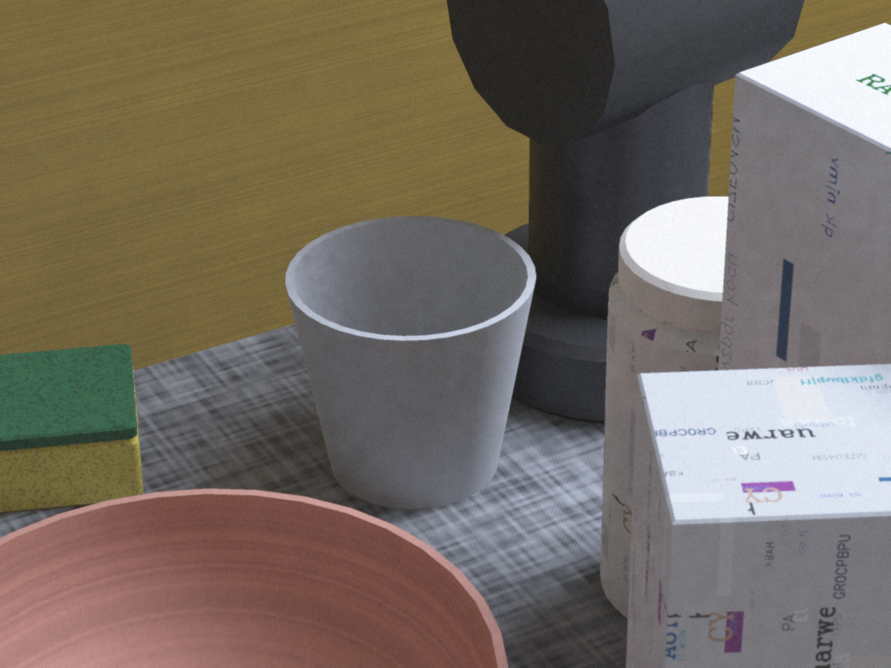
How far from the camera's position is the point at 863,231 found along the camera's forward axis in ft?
2.05

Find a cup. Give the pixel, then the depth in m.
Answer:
(413, 388), 0.825 m

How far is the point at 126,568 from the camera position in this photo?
758mm

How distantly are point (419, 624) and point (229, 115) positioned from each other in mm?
507

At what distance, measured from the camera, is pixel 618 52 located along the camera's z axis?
0.82 meters

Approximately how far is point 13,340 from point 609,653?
1.610 ft

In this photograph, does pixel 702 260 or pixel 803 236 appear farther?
pixel 702 260

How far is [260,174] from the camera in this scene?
1.21 m

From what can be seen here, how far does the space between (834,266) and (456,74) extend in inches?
24.70

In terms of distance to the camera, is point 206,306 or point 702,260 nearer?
point 702,260

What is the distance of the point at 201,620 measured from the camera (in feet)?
2.50

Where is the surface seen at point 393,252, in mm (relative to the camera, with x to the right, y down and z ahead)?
(-20, -31, 890)

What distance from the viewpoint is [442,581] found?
28.43 inches

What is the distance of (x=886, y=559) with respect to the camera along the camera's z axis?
542 mm

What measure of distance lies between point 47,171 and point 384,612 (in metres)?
0.47

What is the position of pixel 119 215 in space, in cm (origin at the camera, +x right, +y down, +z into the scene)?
(-16.6, -6.0, 118.0)

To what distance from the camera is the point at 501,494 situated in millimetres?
872

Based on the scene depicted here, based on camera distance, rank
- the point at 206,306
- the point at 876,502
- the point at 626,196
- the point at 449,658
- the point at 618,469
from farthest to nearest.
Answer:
1. the point at 206,306
2. the point at 626,196
3. the point at 618,469
4. the point at 449,658
5. the point at 876,502
